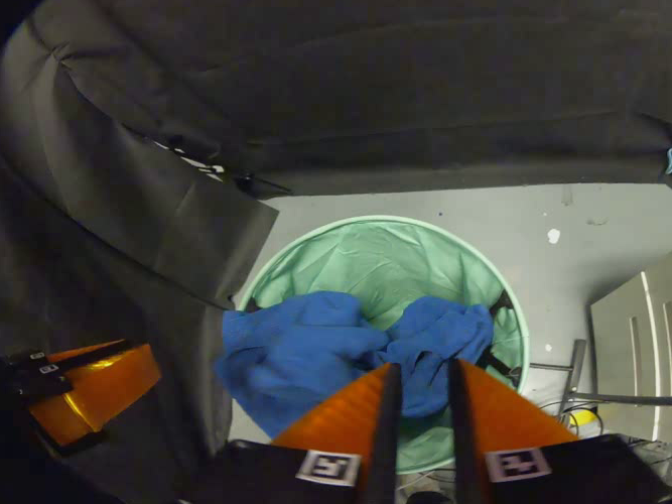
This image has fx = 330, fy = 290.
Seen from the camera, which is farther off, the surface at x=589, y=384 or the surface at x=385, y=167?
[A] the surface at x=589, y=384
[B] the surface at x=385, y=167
[B] the surface at x=385, y=167
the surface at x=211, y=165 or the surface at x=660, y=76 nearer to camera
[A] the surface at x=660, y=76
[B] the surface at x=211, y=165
[A] the surface at x=660, y=76
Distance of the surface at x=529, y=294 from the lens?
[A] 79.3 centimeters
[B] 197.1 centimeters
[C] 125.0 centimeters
[A] 79.3 centimeters
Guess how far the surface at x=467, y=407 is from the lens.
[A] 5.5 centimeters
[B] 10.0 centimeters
[B] 10.0 centimeters
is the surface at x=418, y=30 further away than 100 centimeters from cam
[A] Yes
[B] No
[B] No
